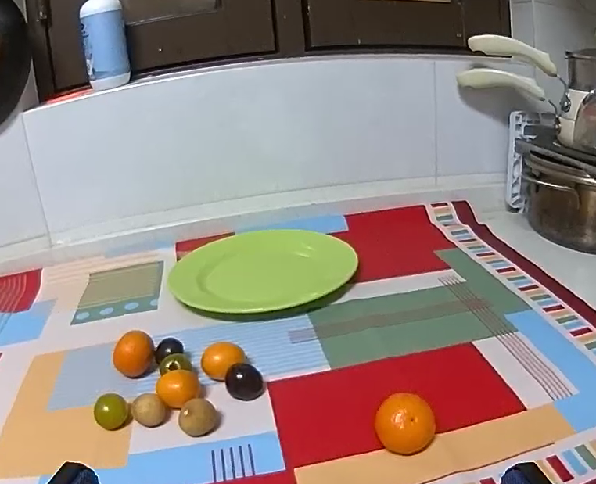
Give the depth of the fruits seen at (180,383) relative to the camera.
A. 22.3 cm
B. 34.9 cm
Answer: B.
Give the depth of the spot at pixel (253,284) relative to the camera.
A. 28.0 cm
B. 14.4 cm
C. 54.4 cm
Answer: C.
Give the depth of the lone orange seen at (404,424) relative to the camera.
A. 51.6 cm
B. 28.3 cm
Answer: B.
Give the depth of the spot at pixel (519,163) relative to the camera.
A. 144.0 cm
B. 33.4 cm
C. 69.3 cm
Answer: C.
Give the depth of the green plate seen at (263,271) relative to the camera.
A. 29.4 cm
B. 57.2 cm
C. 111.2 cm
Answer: B.
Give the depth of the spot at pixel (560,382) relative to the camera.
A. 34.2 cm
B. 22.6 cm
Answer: A.
